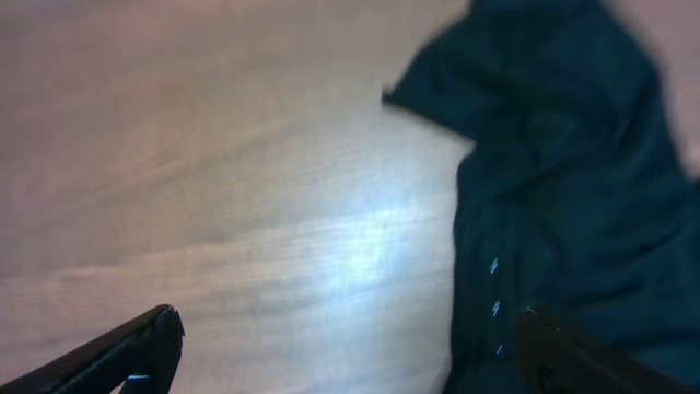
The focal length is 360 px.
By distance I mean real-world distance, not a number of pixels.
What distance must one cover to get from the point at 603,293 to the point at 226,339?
1.255 ft

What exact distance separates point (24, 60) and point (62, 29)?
71 millimetres

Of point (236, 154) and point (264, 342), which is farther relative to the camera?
point (236, 154)

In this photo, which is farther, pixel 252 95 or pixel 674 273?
pixel 252 95

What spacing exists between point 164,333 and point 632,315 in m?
0.40

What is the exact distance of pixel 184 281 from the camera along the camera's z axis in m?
0.40

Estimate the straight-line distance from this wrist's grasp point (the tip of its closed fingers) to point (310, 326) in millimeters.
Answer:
298

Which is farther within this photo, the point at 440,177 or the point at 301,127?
the point at 301,127

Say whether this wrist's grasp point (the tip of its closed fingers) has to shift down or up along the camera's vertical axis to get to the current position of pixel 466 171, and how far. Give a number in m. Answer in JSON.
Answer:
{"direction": "up", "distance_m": 0.060}

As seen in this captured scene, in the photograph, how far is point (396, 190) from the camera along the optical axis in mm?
387

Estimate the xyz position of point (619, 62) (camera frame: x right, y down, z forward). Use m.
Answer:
(0.276, -0.134, 0.355)

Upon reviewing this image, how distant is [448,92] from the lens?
383mm

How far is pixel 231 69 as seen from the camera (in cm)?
45.0

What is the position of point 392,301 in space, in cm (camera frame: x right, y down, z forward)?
(4.7, 10.9, 36.5)

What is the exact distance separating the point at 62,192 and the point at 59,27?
250 millimetres

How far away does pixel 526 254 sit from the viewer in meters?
0.35

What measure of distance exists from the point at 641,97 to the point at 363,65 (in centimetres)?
29.2

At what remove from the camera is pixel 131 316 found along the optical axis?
404mm

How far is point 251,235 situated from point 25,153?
1.136 feet

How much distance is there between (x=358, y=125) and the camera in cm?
40.9

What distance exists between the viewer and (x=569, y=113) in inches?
13.55

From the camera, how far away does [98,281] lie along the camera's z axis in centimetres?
41.9

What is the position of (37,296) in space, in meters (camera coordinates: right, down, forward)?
(-0.375, 0.122, 0.427)

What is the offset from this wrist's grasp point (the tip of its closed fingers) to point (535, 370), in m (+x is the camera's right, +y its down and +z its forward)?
(0.046, 0.007, -0.010)

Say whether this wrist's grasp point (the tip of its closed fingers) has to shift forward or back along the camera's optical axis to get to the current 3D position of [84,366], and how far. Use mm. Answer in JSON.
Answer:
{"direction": "back", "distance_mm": 33}
